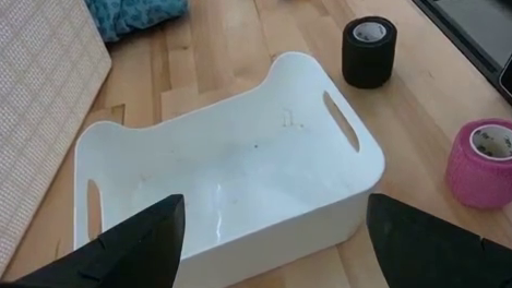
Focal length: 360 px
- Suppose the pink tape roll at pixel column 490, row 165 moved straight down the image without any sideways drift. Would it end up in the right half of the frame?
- Yes.
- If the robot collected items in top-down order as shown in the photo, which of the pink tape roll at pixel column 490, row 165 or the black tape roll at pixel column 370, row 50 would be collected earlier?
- The black tape roll.
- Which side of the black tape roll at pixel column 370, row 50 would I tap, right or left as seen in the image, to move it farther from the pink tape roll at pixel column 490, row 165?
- Right.
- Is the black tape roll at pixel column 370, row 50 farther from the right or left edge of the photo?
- Left.
